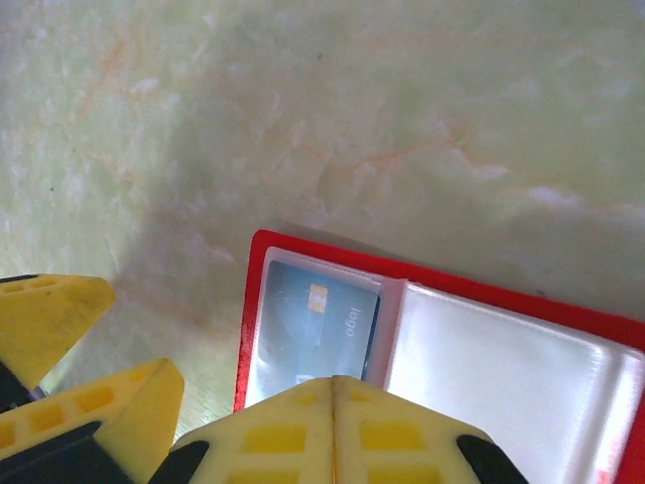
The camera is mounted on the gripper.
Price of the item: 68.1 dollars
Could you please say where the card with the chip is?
The card is inside the left clear plastic sleeve of the red holder.

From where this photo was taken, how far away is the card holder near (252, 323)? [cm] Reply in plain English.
About 19.0 centimeters from the camera.

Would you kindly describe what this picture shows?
A red card holder with clear plastic sleeves, one containing a blue-grey card, lies open on a pale green marbled surface, with yellow and black gripper fingers in the foreground.

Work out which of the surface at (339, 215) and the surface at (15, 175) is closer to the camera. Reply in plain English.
The surface at (339, 215) is nearer the lens.

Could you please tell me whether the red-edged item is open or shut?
It is open.

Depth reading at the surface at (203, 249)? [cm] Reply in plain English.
Approximately 21.6 centimeters.

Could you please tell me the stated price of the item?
68.1 dollars

